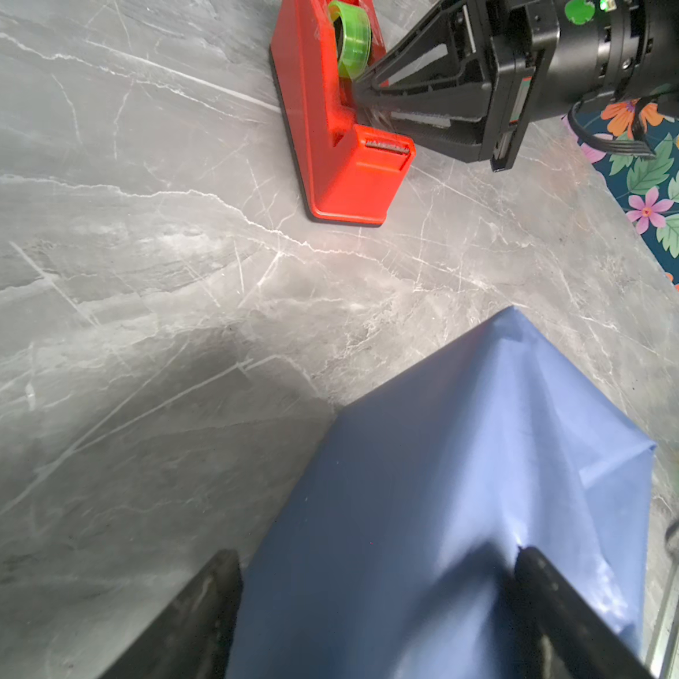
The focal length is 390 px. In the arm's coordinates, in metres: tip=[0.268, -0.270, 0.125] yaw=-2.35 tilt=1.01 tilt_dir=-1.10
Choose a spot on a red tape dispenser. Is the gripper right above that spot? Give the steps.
Red tape dispenser: pixel (353, 160)
Where the gripper would land: (376, 573)
Offset right in the picture ≈ 0.013 m (measured in the arm's xy plane; from this camera angle, the point appears left of the landing spot)
Offset up in the picture ≈ 0.205 m
Picture right, in the arm's axes = (cos(yaw), sin(yaw)) = (cos(-2.35), sin(-2.35)) = (-0.703, -0.711)
Picture up, in the arm's axes = (-sin(yaw), cos(yaw)) = (0.711, -0.703)
Move = offset right * picture right + offset up * picture up = 0.013 * (-0.703, -0.711) + 0.205 * (0.711, -0.703) = (0.137, -0.153) m
Target = tip + move = (0.268, -0.270) + (0.137, -0.153) = (0.405, -0.423) m
Length of the move = sqrt(0.137^2 + (-0.153)^2) = 0.205 m
Lined up (within 0.02 m)? 0.205 >= 0.02, so no
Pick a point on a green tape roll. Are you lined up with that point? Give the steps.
Green tape roll: pixel (353, 44)
Where the gripper would land: (376, 573)
Offset right in the picture ≈ 0.002 m
Offset up in the picture ≈ 0.280 m
Picture right, in the arm's axes = (cos(yaw), sin(yaw)) = (cos(-2.35), sin(-2.35)) = (-0.703, -0.711)
Picture up, in the arm's axes = (-sin(yaw), cos(yaw)) = (0.711, -0.703)
Move = offset right * picture right + offset up * picture up = 0.002 * (-0.703, -0.711) + 0.280 * (0.711, -0.703) = (0.198, -0.198) m
Target = tip + move = (0.268, -0.270) + (0.198, -0.198) = (0.466, -0.468) m
Length of the move = sqrt(0.198^2 + (-0.198)^2) = 0.280 m
Lined up (within 0.02 m)? 0.280 >= 0.02, so no
